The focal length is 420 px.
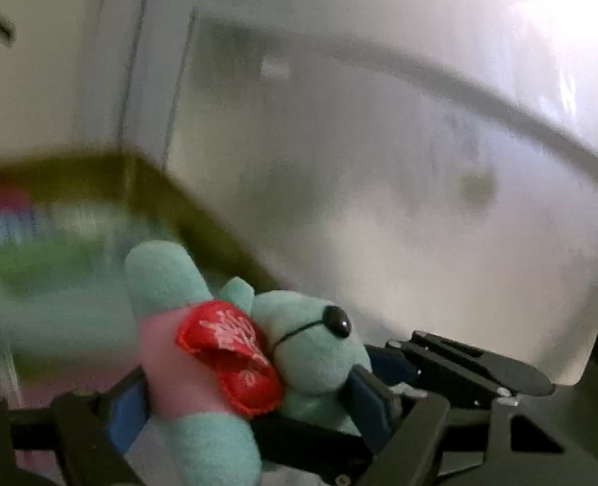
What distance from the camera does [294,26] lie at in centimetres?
45.4

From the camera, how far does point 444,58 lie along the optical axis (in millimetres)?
411

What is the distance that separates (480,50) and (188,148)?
39.1cm

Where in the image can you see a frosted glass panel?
(428, 138)

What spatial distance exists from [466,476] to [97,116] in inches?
24.37

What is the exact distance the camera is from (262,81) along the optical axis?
48.9 centimetres

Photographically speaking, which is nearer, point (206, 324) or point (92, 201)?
point (206, 324)

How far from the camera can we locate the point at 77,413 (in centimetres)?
7.9

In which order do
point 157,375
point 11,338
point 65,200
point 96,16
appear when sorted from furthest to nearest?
point 96,16
point 65,200
point 11,338
point 157,375

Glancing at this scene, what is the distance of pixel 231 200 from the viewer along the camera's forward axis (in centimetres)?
54.6

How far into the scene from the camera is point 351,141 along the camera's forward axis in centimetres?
47.1

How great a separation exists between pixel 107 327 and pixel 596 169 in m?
0.53

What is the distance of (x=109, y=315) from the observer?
226 mm

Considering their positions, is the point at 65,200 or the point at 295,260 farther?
the point at 295,260

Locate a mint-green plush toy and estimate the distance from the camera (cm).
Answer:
(201, 365), 11.1 cm

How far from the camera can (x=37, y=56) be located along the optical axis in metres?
0.42

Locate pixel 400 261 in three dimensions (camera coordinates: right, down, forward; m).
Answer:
(0.123, 0.021, 0.499)

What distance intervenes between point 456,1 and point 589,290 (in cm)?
39.0

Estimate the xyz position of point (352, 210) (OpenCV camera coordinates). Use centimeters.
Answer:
(6.4, -3.8, 49.5)
